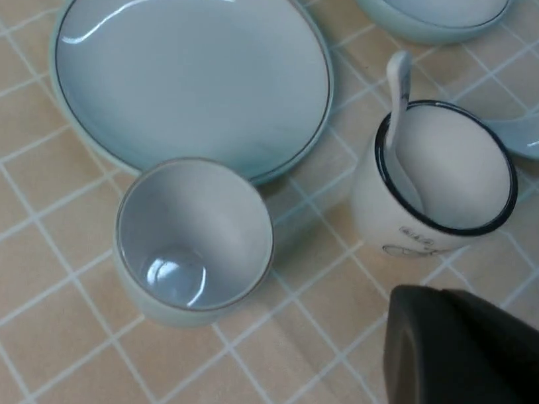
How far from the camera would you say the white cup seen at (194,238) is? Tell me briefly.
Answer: 0.325 m, roughly.
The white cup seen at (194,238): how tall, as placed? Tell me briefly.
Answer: It stands 0.079 m high.
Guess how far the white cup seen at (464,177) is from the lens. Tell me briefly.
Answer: Roughly 0.335 m.
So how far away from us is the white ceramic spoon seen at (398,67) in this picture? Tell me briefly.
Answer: The white ceramic spoon seen at (398,67) sits about 0.273 m away.
